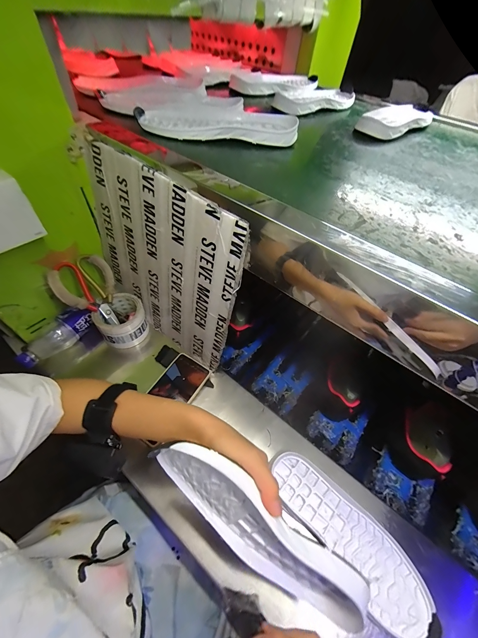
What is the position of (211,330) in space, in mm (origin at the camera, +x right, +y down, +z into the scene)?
(-50, 21, 453)

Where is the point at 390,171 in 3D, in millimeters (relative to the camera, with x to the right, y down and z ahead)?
(247, -240, 412)

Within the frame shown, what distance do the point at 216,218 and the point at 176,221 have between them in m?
0.080

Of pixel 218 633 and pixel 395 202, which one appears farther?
pixel 218 633

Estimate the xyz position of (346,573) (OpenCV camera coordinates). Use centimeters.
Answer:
(11.0, 26.0, 25.8)

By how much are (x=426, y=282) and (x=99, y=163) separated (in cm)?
49.8

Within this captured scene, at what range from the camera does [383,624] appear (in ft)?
1.074

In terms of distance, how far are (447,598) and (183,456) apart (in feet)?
1.436

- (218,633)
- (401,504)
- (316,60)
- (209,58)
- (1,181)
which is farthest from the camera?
(209,58)

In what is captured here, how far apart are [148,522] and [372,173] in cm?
72.6

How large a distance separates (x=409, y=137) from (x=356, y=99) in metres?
0.250

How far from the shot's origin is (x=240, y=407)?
1.622ft

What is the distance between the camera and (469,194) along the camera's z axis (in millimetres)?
384

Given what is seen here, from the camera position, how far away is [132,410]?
0.305 metres

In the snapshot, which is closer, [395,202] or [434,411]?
[395,202]

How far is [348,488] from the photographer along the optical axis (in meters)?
0.421

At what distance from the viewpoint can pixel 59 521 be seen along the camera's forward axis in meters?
0.395

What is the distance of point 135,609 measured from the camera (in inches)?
13.68

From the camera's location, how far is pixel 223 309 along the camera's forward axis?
401 millimetres

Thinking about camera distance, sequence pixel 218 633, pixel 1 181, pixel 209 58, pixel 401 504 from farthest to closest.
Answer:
pixel 209 58, pixel 401 504, pixel 218 633, pixel 1 181

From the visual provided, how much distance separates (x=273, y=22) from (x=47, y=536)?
1105mm

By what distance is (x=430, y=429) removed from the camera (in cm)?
43.5

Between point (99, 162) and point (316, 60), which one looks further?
point (316, 60)
